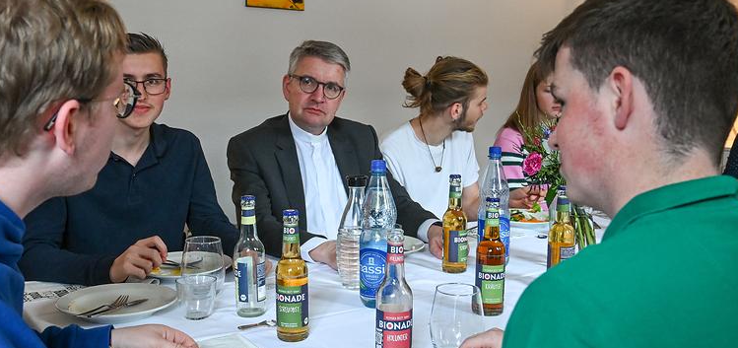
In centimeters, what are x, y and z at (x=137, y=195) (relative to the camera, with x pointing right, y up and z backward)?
(-77, -7, -237)

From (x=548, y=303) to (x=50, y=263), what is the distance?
1.51 meters

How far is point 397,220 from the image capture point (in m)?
2.49

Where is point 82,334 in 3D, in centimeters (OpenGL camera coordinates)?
(-52, -29, -130)

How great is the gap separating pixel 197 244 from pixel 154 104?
887mm

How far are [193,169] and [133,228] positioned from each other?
0.98ft

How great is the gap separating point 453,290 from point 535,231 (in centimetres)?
129

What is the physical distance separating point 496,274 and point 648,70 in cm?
77

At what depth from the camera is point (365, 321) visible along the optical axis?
1.57 metres

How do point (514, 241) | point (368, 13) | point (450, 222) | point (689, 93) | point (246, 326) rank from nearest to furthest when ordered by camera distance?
1. point (689, 93)
2. point (246, 326)
3. point (450, 222)
4. point (514, 241)
5. point (368, 13)

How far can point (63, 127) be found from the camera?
100 centimetres

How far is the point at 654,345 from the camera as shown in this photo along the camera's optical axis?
28.2 inches

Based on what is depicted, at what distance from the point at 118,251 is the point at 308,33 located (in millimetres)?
2204

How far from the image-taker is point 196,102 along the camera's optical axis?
3.87 meters

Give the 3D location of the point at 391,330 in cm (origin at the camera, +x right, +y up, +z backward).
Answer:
(4, -28, -127)

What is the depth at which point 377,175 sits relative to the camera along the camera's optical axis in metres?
1.96

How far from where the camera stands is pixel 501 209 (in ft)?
7.26

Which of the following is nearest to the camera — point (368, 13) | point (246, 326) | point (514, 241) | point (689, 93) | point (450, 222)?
point (689, 93)

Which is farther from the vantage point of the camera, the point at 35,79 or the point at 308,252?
the point at 308,252

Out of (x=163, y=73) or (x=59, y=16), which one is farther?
(x=163, y=73)

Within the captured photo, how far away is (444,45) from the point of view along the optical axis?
4.83 m

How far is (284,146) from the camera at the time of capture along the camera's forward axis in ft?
8.86

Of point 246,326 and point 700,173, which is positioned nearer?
point 700,173
